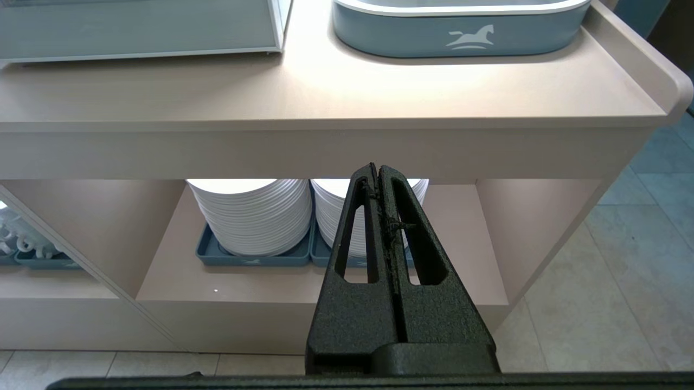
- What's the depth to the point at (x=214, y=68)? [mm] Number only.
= 449
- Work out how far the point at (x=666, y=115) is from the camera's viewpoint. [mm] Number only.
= 364
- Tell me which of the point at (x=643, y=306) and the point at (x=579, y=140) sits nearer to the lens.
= point at (x=579, y=140)
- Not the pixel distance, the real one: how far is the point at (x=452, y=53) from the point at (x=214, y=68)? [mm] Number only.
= 303
